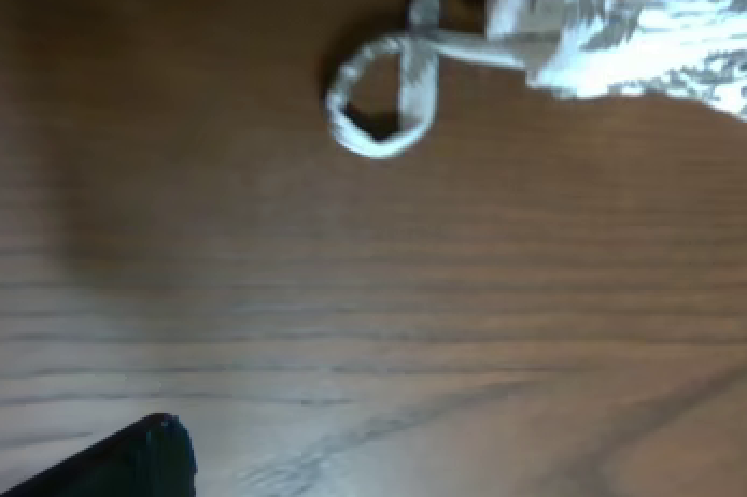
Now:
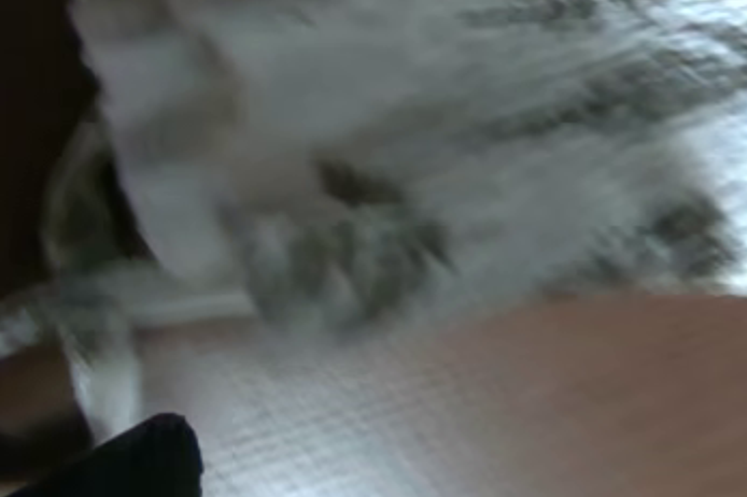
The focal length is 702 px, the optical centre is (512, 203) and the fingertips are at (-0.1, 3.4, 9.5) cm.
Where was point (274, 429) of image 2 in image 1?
[494, 159]
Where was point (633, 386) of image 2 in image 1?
[685, 220]
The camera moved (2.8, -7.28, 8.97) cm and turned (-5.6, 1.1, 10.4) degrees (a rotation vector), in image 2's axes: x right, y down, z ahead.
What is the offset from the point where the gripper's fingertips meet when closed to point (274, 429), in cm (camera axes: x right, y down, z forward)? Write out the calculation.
In image 1: (494, 159)
Lens distortion: small
Without the rotation = (494, 159) rotated by (5.6, -1.1, -10.4) degrees = (466, 95)
Parallax in y = 95 - 429 = -334 px
Pixels from centre = 95 - 203 = -108 px
Depth = (focal length · move down - pixels from centre · move ahead) / parallax = (702 · (-7.28) - (-108) · 8.97) / (-334) = (-5110.56 - (-968.76)) / (-334) = -4141.8 / (-334) = 12.4 cm
Right of the camera = (x - centre x) · depth / focal length = (274 - 512) · 12.4 / 702 = -4.2 cm
Down from the camera = (y - centre y) · depth / focal length = (429 - 203) · 12.4 / 702 = 4.0 cm
Offset = (right, down, depth) - fingertips = (-4.2, 4.0, 12.4) - (-0.1, 3.4, 9.5) = (-4.1, 0.6, 2.9) cm
Between the fingers? no
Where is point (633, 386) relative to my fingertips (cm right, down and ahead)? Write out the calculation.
In image 1: (685, 220)
Lens distortion: small
Without the rotation = (685, 220) rotated by (5.6, -1.1, -10.4) degrees = (666, 121)
Parallax in y = 121 - 386 = -265 px
Pixels from centre = 121 - 203 = -82 px
Depth = (focal length · move down - pixels from centre · move ahead) / parallax = (702 · (-7.28) - (-82) · 8.97) / (-265) = (-5110.56 - (-735.54)) / (-265) = -4375.02 / (-265) = 16.5 cm
Right of the camera = (x - centre x) · depth / focal length = (633 - 512) · 16.5 / 702 = 2.8 cm
Down from the camera = (y - centre y) · depth / focal length = (386 - 203) · 16.5 / 702 = 4.3 cm
Offset = (right, down, depth) - fingertips = (2.8, 4.3, 16.5) - (-0.1, 3.4, 9.5) = (2.9, 0.9, 7.0) cm
Between the fingers? no
